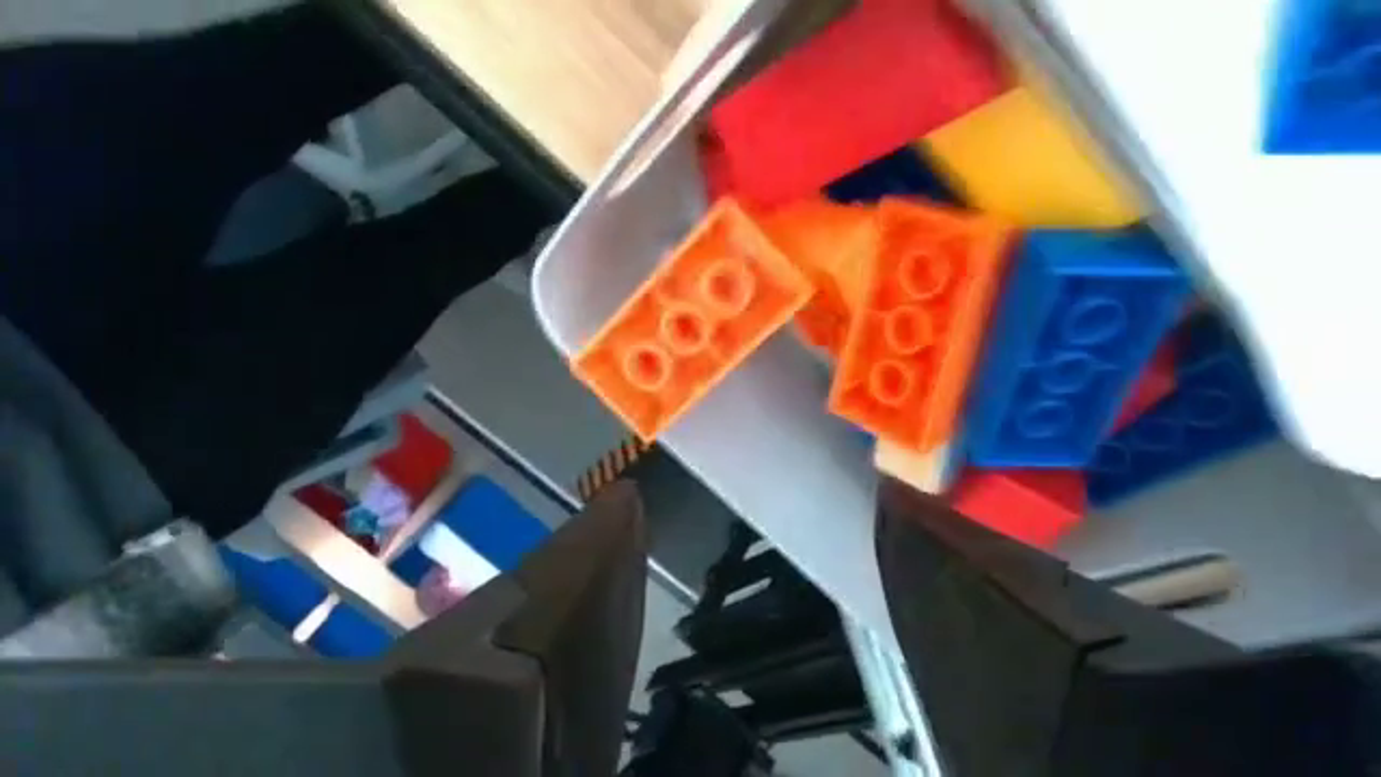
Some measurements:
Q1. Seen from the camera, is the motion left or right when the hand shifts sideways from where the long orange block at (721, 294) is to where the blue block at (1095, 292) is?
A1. right

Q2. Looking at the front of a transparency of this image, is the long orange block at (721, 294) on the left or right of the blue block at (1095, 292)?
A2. left

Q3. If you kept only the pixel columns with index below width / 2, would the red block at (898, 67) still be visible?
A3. no

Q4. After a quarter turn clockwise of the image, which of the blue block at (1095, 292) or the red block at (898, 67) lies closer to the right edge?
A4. the red block

